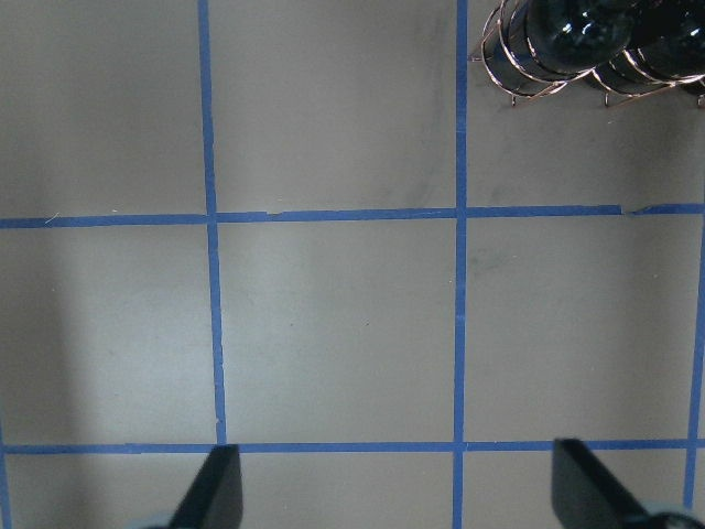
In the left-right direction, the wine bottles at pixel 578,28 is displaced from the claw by 12.4 cm right.
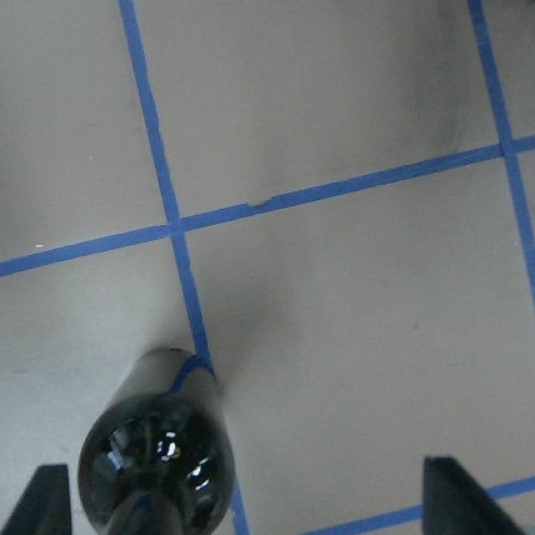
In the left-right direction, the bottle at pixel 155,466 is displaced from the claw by 3.0 cm left.
